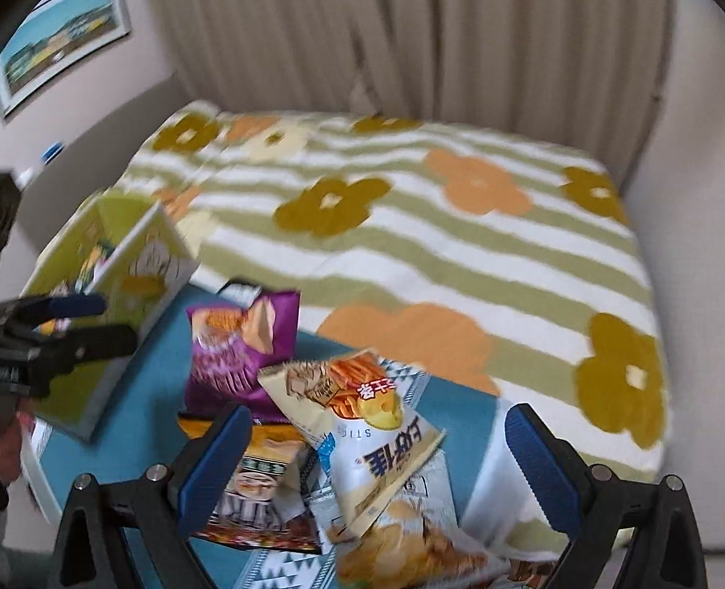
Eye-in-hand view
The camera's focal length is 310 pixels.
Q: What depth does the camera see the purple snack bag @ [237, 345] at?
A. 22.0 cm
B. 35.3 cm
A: A. 22.0 cm
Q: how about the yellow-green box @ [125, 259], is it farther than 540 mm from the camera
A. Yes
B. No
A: B. No
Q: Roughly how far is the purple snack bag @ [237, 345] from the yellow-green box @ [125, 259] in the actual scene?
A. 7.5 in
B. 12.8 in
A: A. 7.5 in
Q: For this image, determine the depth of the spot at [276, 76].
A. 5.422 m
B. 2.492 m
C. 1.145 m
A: C. 1.145 m
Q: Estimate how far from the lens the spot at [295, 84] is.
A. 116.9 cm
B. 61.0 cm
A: A. 116.9 cm
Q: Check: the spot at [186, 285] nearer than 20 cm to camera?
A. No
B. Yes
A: A. No
